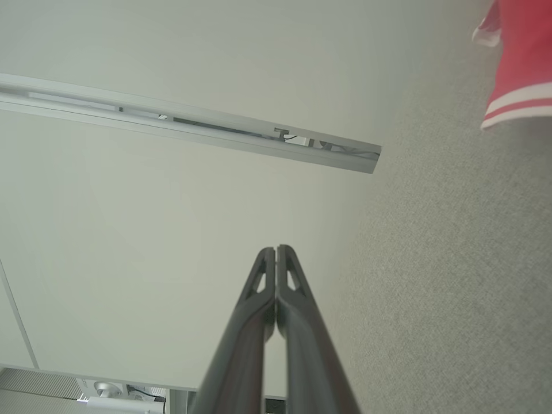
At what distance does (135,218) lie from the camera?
0.76 meters

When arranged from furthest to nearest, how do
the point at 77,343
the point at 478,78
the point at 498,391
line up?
1. the point at 77,343
2. the point at 478,78
3. the point at 498,391

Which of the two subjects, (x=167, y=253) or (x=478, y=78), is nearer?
(x=478, y=78)

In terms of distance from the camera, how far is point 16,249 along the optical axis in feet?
2.60

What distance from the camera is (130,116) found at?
25.68 inches

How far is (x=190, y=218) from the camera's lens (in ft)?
2.52

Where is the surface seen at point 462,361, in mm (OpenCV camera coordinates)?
(123, 102, 176)

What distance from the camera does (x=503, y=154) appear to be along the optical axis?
18.3cm

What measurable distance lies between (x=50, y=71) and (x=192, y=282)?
62.0 cm

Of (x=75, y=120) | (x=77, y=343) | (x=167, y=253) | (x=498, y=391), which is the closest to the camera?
(x=498, y=391)

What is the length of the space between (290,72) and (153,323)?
2.833ft

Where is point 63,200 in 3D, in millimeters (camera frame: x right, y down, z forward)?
(-564, -16, 735)

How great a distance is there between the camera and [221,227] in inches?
30.64

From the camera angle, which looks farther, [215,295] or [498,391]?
[215,295]

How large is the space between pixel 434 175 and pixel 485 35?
105 mm

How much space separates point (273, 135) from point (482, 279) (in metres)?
0.57

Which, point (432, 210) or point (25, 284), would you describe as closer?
point (432, 210)

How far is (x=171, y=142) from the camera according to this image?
688 mm

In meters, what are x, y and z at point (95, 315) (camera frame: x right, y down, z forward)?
(-0.605, 0.362, 0.898)

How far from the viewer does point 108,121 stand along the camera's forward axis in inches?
25.55

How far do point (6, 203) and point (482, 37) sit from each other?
1.03m

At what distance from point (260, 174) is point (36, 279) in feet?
2.54

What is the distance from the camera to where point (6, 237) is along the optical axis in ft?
2.55
